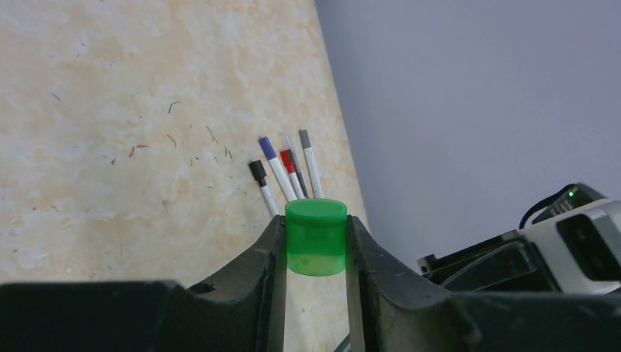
Input: Determine whether the green pen cap seen at (315, 235) is located at a distance greater than 9 cm from the camera. True or false?
Output: true
Input: depth from camera for the point at (418, 284)
Output: approx. 7.5 cm
Input: For this image, determine the depth of the point at (44, 12).
Output: approx. 26.4 cm
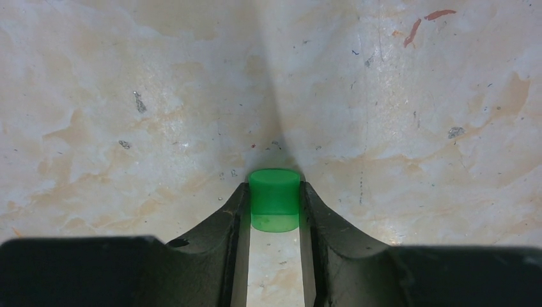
Input: Determine whether the wide green cap seen at (273, 198) is located at a distance greater than 21 cm from the camera. True or false?
Output: false
Input: depth from camera for the point at (502, 222)
Output: approx. 15.9 cm
Input: For this image, determine the depth of the point at (318, 55).
Output: approx. 12.0 cm
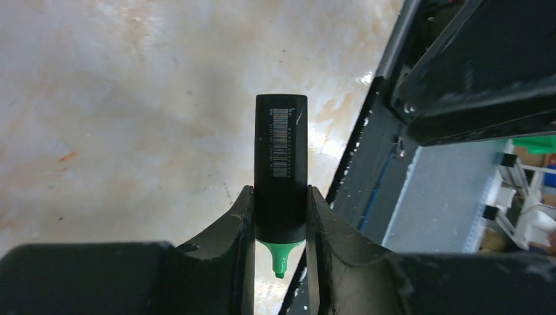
Input: Determine whether the point at (297, 270) is located at a distance greater than 14 cm from the camera. True or false?
Output: true
Input: depth from camera for the point at (380, 183)
Output: approx. 31.5 cm
Input: For this image, determine the depth of the thick black-barrelled marker seen at (280, 151).
Output: approx. 13.2 cm
